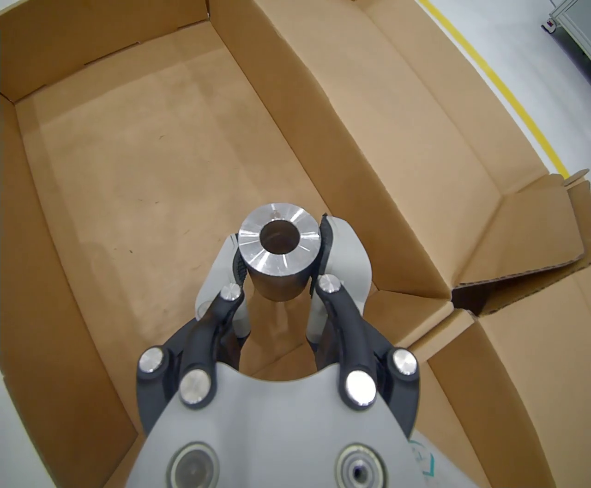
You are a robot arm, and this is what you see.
> Hey, which is nearer the camera, point (505, 289) or point (196, 66)?
[1] point (196, 66)
[2] point (505, 289)
2
> Estimate the camera's range to point (173, 419).
[1] 2.6 centimetres
[2] 10.1 centimetres
[3] 5.1 centimetres
3
> i need the depth for point (340, 136)
[1] 26.3 centimetres
[2] 6.6 centimetres
[3] 13.2 centimetres
[4] 52.2 centimetres
3
> Looking at this photo, what's the depth of point (206, 64)?
[1] 68.6 centimetres
[2] 20.1 centimetres
[3] 126.9 centimetres
[4] 37.1 centimetres
2
